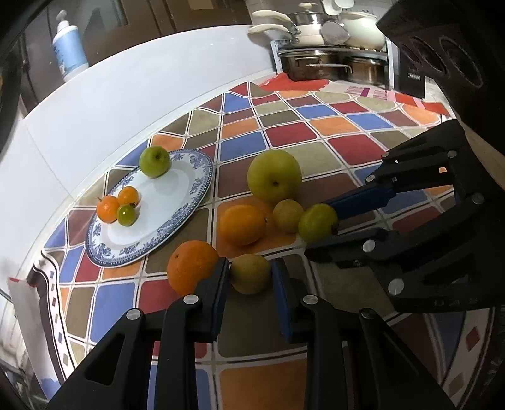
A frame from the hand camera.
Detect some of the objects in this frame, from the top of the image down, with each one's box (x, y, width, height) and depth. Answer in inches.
1. stainless steel pot: [280, 50, 72, 31], 17.4 in
2. green apple: [139, 146, 31, 32], 10.0 in
3. blue and white plate: [86, 150, 127, 117], 8.9 in
4. green apple: [247, 150, 55, 55], 5.9 in
5. orange fruit: [117, 186, 22, 21], 8.9 in
6. orange fruit: [96, 195, 23, 28], 8.5 in
7. small green fruit: [273, 199, 31, 34], 5.6 in
8. small green fruit: [117, 204, 20, 22], 8.0 in
9. orange fruit: [218, 205, 48, 41], 5.6 in
10. orange fruit: [167, 240, 52, 56], 4.8 in
11. small green fruit: [230, 254, 41, 41], 4.5 in

